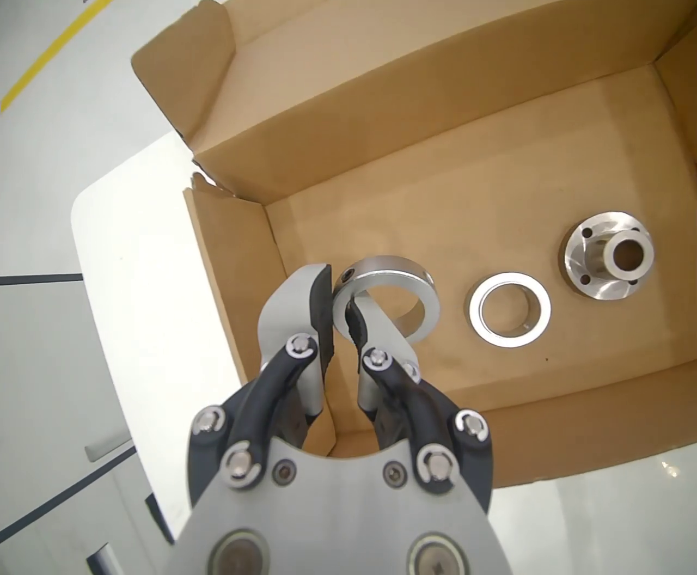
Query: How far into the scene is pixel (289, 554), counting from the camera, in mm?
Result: Approximately 46 millimetres
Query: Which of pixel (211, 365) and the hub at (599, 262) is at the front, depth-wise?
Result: The hub at (599, 262)
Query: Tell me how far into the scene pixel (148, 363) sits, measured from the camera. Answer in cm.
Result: Approximately 26.4 centimetres
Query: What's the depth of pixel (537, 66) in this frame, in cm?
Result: Approximately 14.1 centimetres
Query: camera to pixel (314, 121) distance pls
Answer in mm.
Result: Approximately 154 millimetres
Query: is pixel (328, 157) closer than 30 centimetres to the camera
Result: Yes
